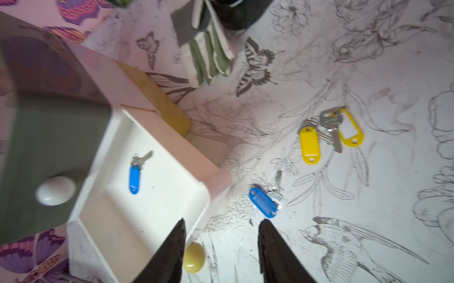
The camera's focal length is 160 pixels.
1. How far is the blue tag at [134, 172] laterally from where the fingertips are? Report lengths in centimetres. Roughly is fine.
Something like 15 centimetres to the left.
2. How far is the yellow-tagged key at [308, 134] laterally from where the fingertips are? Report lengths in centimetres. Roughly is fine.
Something like 12 centimetres to the right.
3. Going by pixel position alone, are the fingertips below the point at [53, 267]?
No.
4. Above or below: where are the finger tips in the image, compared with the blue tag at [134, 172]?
The finger tips appear below the blue tag at [134, 172] in the image.
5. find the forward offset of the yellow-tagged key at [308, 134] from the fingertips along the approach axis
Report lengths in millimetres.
Estimated 138 millimetres.
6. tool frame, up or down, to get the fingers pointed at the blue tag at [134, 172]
It's down.
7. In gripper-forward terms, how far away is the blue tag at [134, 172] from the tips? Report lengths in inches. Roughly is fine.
Looks like 6 inches.
